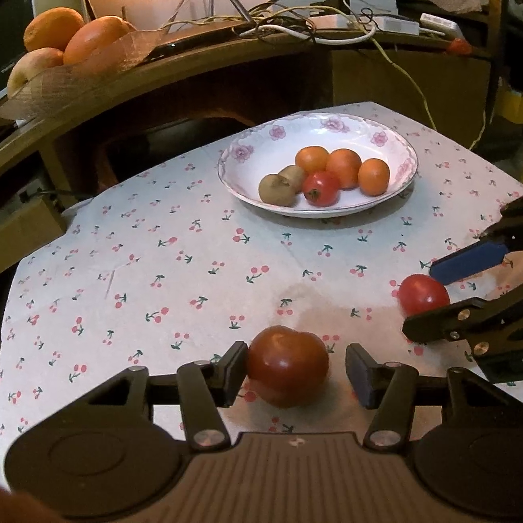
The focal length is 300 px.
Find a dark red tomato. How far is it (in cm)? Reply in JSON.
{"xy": [287, 370], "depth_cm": 11.5}
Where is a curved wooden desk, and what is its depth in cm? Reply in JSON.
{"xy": [173, 76], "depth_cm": 23.6}
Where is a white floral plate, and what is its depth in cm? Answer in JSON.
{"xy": [394, 137], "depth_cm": 23.7}
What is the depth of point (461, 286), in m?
0.167
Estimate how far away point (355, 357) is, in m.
0.114
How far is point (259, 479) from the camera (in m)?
0.047
